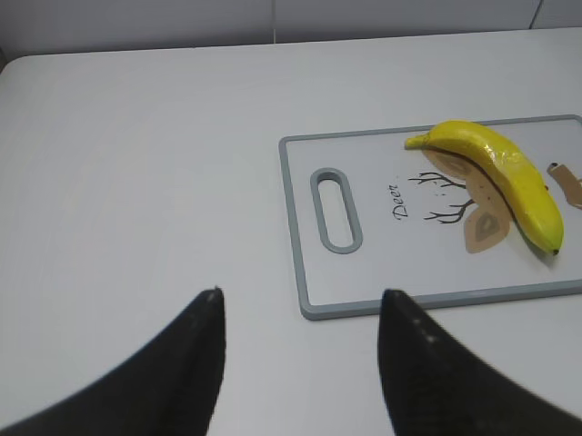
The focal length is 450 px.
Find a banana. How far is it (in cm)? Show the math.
Pixel: (514, 174)
Edges: (434, 126), (562, 222)
Apparent size = √((562 − 434)² + (222 − 126)²) = 160 px
True size ≈ 15.9 cm
Distance from the camera = focal length × true size / apparent size = 450 × 15.9 / 160 = 44.7 cm
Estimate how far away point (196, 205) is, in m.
0.456
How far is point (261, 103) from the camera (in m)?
0.564
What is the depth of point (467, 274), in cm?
39.2
